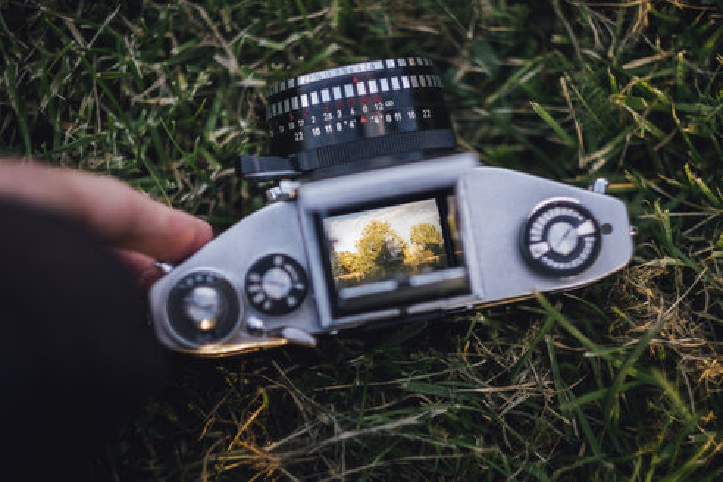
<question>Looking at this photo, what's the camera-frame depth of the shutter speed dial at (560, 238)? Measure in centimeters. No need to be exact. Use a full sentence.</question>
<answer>From where the picture was taken, the shutter speed dial at (560, 238) is about 28 centimeters away.</answer>
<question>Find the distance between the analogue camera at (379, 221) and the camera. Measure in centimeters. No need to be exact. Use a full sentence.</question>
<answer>Measured from the camera, the analogue camera at (379, 221) is 28 centimeters away.</answer>
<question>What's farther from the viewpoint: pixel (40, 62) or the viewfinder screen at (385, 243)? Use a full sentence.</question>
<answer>Of pixel (40, 62) and the viewfinder screen at (385, 243), the one farther from the camera is pixel (40, 62).</answer>
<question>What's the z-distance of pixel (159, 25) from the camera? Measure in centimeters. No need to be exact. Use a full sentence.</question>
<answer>Measured from the camera, pixel (159, 25) is 35 centimeters away.</answer>
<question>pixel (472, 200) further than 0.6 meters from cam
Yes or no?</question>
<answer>No</answer>
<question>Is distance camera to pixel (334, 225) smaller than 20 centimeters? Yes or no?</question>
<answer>No</answer>
